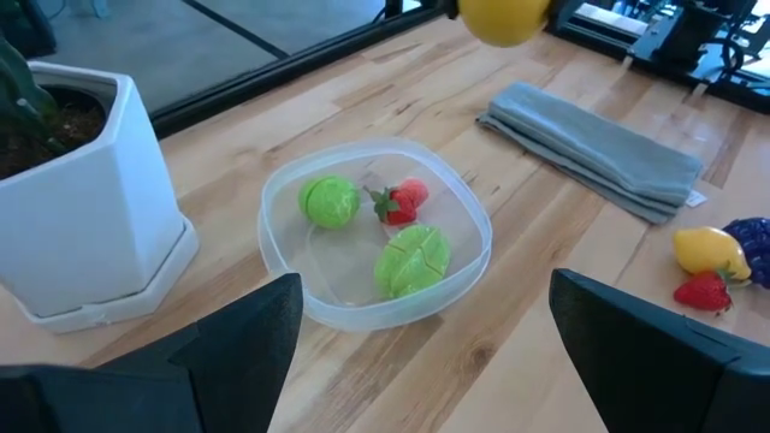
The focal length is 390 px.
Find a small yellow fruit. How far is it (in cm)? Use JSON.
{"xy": [706, 250], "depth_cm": 32.7}
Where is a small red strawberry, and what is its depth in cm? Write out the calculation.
Position in the image: (702, 294)
Edge pixels: (702, 272), (702, 309)
Apparent size = 309 − 272 = 37 px
Physical size ≈ 3.1 cm
Depth = focal length × physical size ÷ apparent size = 390 × 3.1 ÷ 37 = 32.7 cm
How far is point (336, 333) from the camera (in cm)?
29.5
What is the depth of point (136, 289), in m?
0.279
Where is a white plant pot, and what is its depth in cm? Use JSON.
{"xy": [100, 239], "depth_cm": 24.0}
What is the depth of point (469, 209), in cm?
33.0
